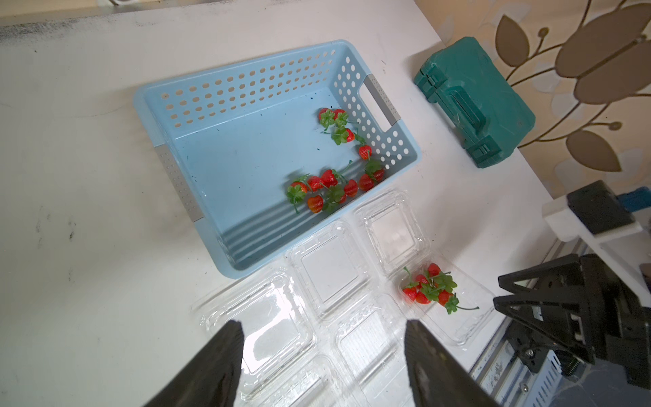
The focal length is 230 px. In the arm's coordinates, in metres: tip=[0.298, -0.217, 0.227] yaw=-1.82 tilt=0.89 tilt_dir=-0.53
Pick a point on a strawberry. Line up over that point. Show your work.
Strawberry: at (351, 187)
Spot straight below the gripper: (269, 308)
Error right in the image ~ 0.108 m
Error up in the image ~ 0.158 m
Image right, in the arm's axes = (cos(yaw), sin(yaw)) = (cos(-1.82), sin(-1.82)) = (-0.247, -0.969)
Image up, in the arm's axes = (-sin(yaw), cos(yaw)) = (0.969, -0.247)
Move = error right * image right + error up * image up = 0.108 * (-0.247, -0.969) + 0.158 * (0.969, -0.247) = (0.126, -0.144) m
Target = tip + move = (0.298, -0.217) + (0.126, -0.144) = (0.424, -0.361) m
Length of the move = sqrt(0.126**2 + (-0.144)**2) = 0.191 m
Already lined up (within 0.02 m)? 0.191 >= 0.02, so no
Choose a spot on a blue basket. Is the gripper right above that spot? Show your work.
Blue basket: at (231, 124)
Spot straight below the gripper: (269, 308)
Error right in the image ~ -0.074 m
Error up in the image ~ 0.234 m
Image right, in the arm's axes = (cos(yaw), sin(yaw)) = (cos(-1.82), sin(-1.82)) = (-0.247, -0.969)
Image up, in the arm's axes = (-sin(yaw), cos(yaw)) = (0.969, -0.247)
Move = error right * image right + error up * image up = -0.074 * (-0.247, -0.969) + 0.234 * (0.969, -0.247) = (0.245, 0.014) m
Target = tip + move = (0.298, -0.217) + (0.245, 0.014) = (0.543, -0.203) m
Length of the move = sqrt(0.245**2 + 0.014**2) = 0.245 m
Lined up (within 0.02 m)? 0.245 >= 0.02, so no
